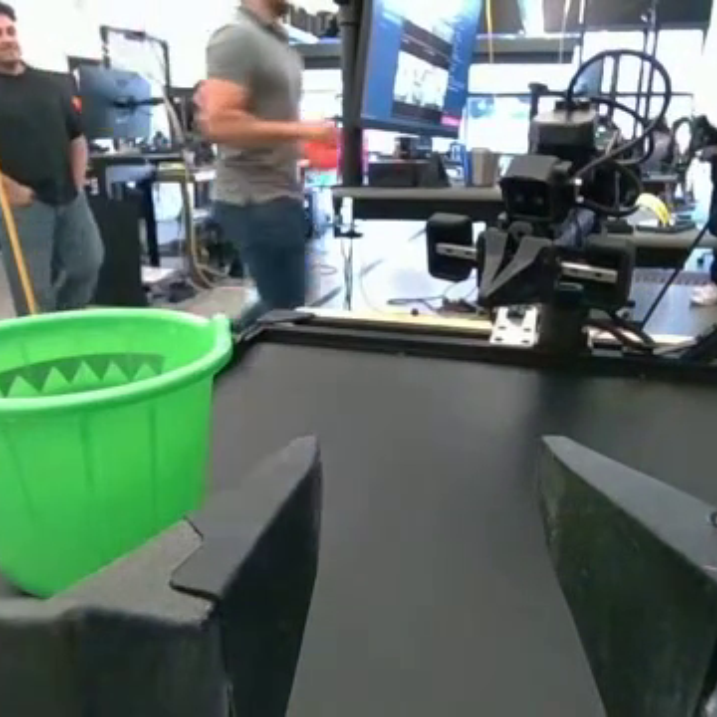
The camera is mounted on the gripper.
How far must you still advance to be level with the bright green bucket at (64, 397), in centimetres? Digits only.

17.1

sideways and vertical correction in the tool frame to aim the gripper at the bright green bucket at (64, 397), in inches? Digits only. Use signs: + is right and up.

[-5.9, -2.3]

